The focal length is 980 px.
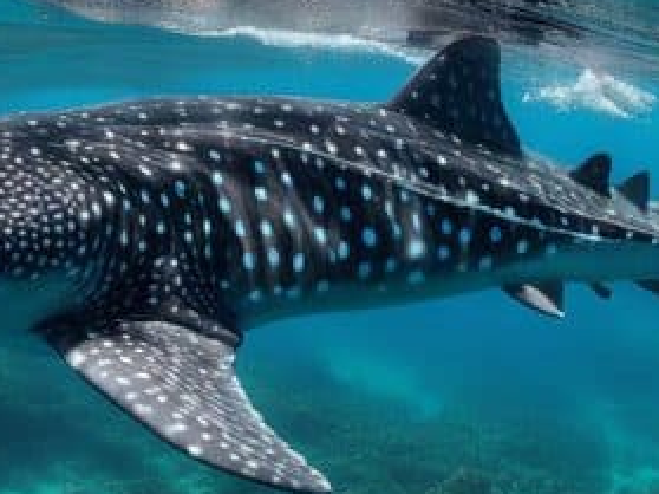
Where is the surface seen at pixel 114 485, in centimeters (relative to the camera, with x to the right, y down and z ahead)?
(-407, 451, 1834)

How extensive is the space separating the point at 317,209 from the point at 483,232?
1.42 metres

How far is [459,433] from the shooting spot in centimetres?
2725

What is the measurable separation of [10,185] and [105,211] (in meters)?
0.56

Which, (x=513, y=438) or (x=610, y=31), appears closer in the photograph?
(x=610, y=31)

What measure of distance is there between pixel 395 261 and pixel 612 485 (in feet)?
66.3

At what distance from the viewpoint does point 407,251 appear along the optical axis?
23.4ft

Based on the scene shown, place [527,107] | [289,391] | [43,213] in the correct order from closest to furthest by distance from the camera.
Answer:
[43,213] → [289,391] → [527,107]

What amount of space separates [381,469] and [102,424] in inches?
251

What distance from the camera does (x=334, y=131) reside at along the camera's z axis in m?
7.08

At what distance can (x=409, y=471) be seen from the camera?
2151 cm

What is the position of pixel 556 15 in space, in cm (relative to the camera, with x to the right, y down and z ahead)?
(416, -430, 1869)

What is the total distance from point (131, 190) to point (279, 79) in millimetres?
32811

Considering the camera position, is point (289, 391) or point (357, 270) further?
point (289, 391)

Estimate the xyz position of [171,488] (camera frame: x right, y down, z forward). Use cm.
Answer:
(-288, 437, 1769)

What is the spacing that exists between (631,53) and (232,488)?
43.8 feet

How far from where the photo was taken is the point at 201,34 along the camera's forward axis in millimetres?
25704

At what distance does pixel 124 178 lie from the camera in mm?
5890

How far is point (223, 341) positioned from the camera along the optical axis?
5.58m

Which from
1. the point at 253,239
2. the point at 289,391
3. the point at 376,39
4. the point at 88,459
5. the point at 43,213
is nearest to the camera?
the point at 43,213

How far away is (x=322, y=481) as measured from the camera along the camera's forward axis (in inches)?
168

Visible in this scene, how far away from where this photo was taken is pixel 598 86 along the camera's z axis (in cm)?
3119

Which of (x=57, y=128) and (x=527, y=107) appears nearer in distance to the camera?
(x=57, y=128)
